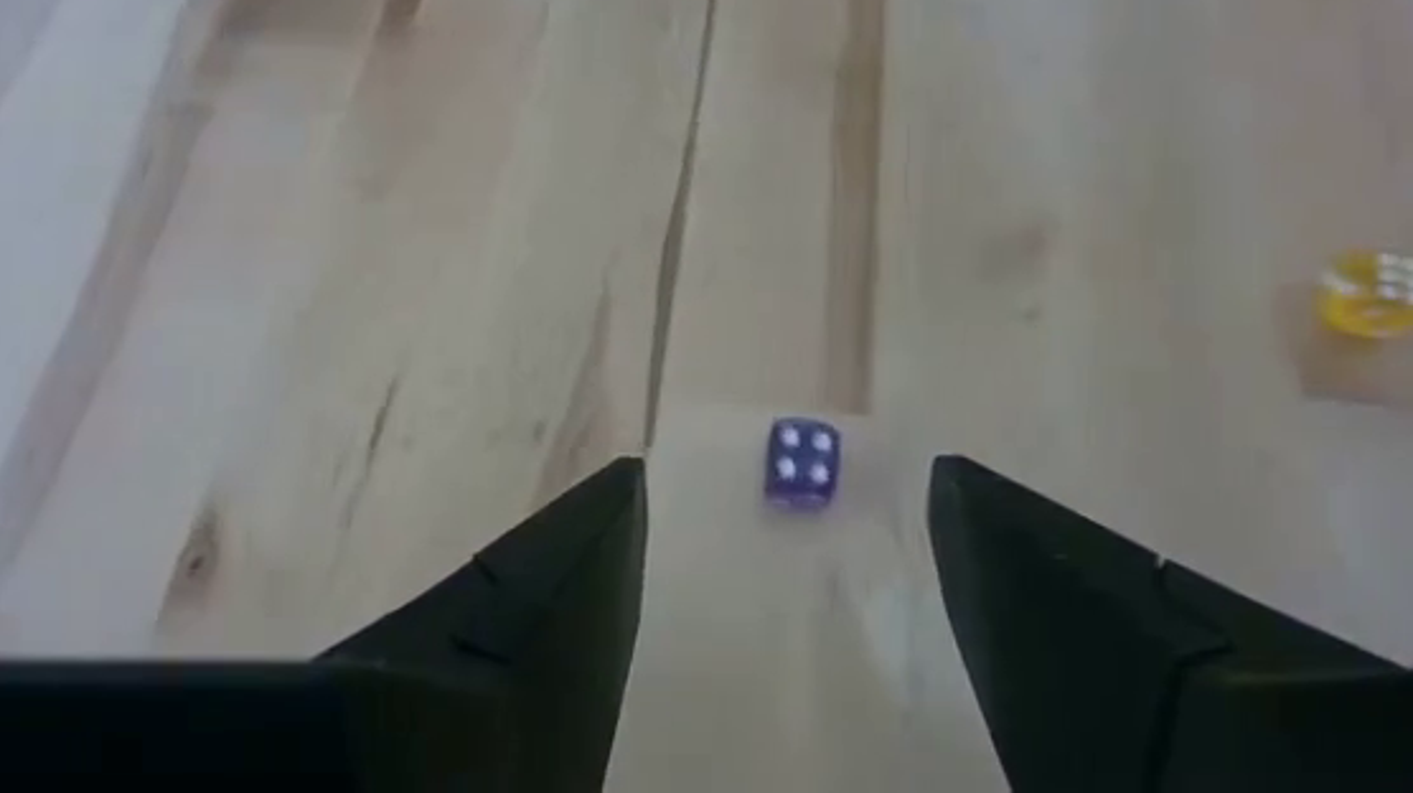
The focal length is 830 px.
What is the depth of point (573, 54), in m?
0.208
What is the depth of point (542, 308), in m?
0.179
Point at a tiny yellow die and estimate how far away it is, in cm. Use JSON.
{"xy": [1371, 293], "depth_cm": 16.6}
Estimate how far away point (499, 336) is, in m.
0.176
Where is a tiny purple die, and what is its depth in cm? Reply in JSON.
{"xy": [804, 461], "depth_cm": 15.9}
